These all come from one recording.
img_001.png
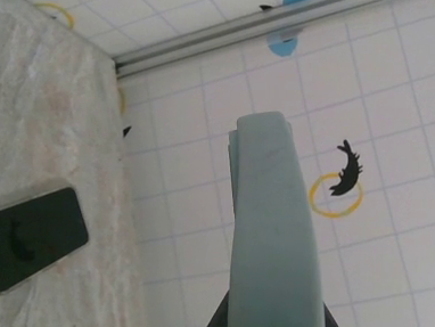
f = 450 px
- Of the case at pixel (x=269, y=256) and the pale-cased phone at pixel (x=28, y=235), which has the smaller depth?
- Between the case at pixel (x=269, y=256) and the pale-cased phone at pixel (x=28, y=235), the one that comes first in depth is the case.
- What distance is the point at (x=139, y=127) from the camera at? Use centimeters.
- In this image, the depth of the point at (x=139, y=127) is roughly 77.7 centimetres.
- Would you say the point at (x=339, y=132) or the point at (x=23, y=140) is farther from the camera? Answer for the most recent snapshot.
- Out of the point at (x=339, y=132) and the point at (x=23, y=140), the one further from the camera is the point at (x=339, y=132).
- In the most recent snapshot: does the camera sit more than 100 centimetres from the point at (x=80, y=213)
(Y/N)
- N
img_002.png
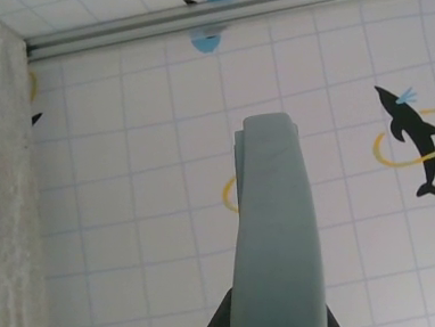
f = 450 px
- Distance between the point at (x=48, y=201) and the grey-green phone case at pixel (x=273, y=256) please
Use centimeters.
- In the real scene, the point at (x=48, y=201) and the grey-green phone case at pixel (x=273, y=256) are separated by 71.7 centimetres, point to point.
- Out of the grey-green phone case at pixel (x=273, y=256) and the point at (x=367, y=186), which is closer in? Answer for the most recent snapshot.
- The nearer to the camera, of the grey-green phone case at pixel (x=273, y=256) and the point at (x=367, y=186), is the grey-green phone case at pixel (x=273, y=256).
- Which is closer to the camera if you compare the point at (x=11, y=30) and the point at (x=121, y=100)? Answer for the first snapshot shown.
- In the comparison between the point at (x=11, y=30) and the point at (x=121, y=100), the closer to the camera is the point at (x=11, y=30).
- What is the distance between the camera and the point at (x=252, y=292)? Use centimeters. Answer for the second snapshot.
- The point at (x=252, y=292) has a depth from the camera of 6.7 centimetres.
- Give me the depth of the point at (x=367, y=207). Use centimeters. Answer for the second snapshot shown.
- Relative to the camera, the point at (x=367, y=207) sits at a depth of 65.0 centimetres.
